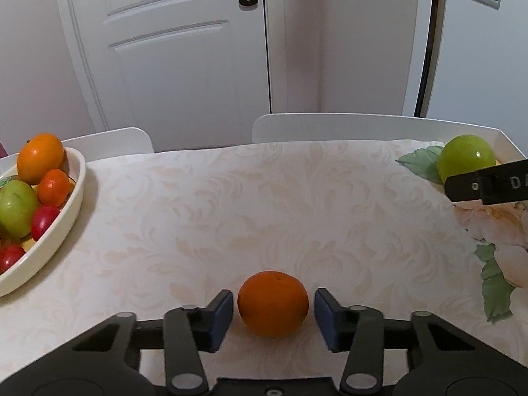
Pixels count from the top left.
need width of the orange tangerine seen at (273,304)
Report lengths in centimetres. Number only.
3.4
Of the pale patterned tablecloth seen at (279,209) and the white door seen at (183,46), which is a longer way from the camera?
white door
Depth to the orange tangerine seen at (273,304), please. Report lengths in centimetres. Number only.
13.2
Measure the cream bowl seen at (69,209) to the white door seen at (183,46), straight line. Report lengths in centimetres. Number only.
98.7
